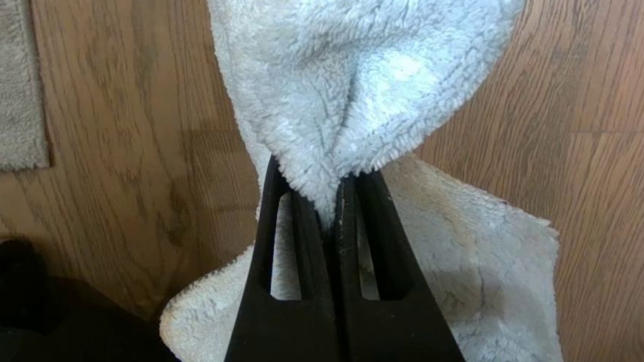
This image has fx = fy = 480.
**distance camera the floor near (620, 121)
Use m. Answer in JSON.**
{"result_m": 0.494}

**Of point (18, 106) and point (34, 243), which one is farther from the camera? Answer in JSON.**
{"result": "point (34, 243)"}

**Point (18, 106) and the floor near (620, 121): distance? Use m. Answer in JSON.**
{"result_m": 0.598}

